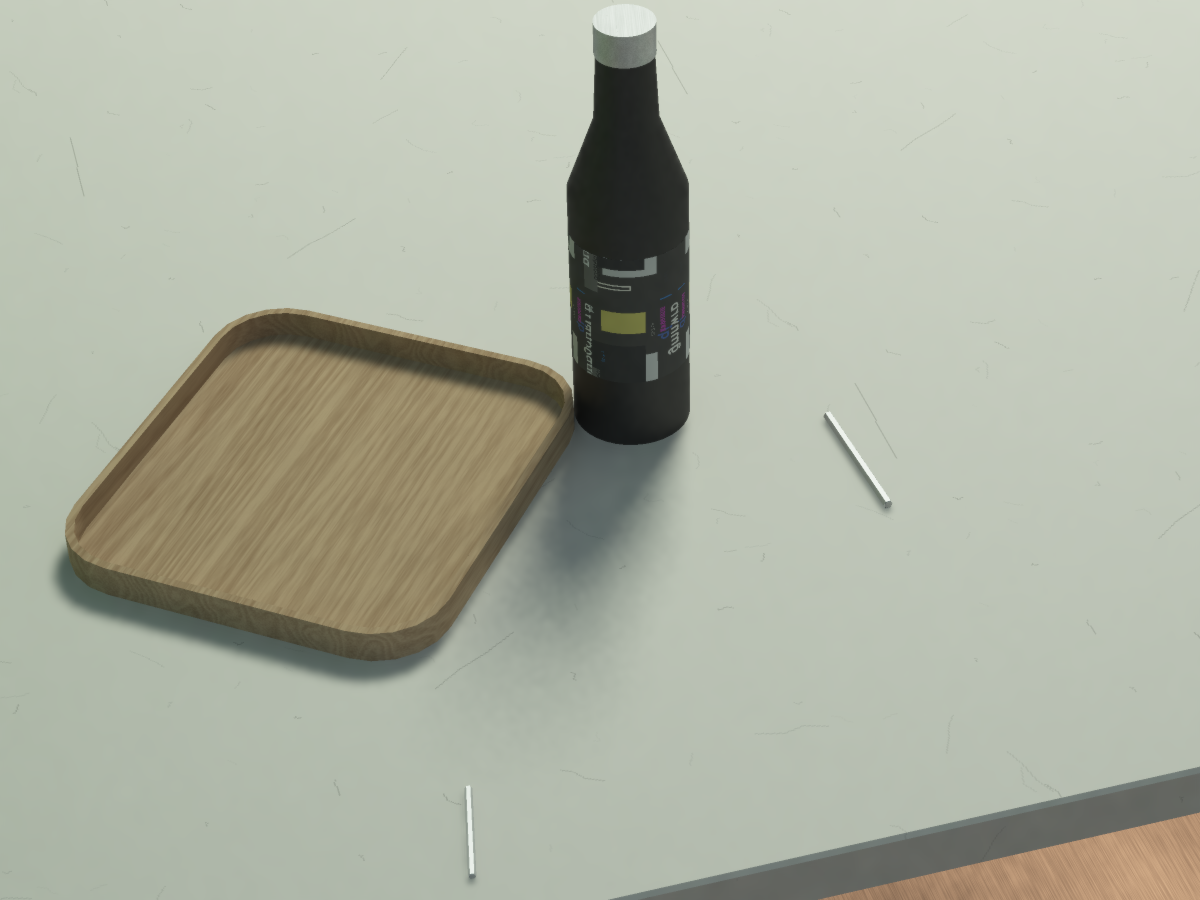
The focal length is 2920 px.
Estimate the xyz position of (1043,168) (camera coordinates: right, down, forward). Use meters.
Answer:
(0.255, -0.162, 1.679)

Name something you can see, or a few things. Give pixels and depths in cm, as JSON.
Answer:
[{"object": "tray", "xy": [324, 483], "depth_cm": 146.7}, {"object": "bottle", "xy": [628, 247], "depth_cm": 141.3}]

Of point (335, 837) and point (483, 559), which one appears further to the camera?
point (483, 559)

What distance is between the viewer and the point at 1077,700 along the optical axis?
4.389 ft

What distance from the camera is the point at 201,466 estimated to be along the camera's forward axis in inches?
58.26

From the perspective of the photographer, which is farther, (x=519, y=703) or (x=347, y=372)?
(x=347, y=372)

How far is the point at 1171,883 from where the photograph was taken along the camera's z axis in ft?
7.30

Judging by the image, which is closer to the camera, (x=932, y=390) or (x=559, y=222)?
(x=932, y=390)

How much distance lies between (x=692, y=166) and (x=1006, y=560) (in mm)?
378

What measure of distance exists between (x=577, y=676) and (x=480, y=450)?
17.2 centimetres

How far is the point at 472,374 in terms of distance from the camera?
1.53 meters

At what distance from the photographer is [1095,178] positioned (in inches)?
65.74

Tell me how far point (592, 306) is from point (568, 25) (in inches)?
16.51

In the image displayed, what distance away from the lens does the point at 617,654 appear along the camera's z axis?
4.491 feet

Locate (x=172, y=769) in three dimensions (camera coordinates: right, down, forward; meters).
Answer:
(-0.192, 0.144, 1.316)

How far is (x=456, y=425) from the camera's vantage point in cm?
150.1

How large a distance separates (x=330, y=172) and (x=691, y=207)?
0.21 m

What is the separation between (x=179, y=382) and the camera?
151.1 centimetres
